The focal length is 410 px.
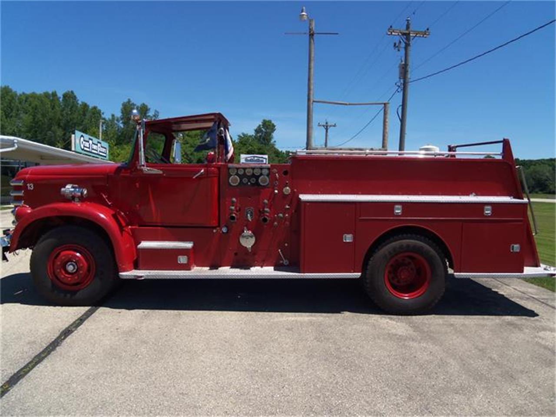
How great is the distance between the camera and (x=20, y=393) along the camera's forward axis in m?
3.03

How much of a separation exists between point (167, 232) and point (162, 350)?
5.47ft

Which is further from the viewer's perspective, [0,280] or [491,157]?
[0,280]

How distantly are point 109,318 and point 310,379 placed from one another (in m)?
2.52

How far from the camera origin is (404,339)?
4.23m

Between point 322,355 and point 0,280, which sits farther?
point 0,280

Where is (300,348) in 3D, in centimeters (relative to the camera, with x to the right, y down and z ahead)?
(22, 135, 395)

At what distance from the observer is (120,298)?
5336mm

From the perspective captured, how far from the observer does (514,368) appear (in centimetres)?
367

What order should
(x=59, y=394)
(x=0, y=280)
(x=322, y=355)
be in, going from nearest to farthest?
1. (x=59, y=394)
2. (x=322, y=355)
3. (x=0, y=280)

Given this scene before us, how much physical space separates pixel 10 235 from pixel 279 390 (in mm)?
3895

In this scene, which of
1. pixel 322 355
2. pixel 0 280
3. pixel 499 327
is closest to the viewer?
pixel 322 355

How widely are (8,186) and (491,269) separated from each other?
3405 cm

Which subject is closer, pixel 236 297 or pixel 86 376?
pixel 86 376

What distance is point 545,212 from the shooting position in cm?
2692

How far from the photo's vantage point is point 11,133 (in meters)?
49.0

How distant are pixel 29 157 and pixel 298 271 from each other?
927 inches

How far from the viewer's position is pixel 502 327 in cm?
464

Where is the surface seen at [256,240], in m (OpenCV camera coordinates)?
(-0.26, 0.40, 5.05)

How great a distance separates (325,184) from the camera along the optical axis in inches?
196

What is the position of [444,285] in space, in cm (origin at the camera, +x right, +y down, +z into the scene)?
(201, 93, 491)

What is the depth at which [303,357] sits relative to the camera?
147 inches

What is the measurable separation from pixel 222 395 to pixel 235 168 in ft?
8.91
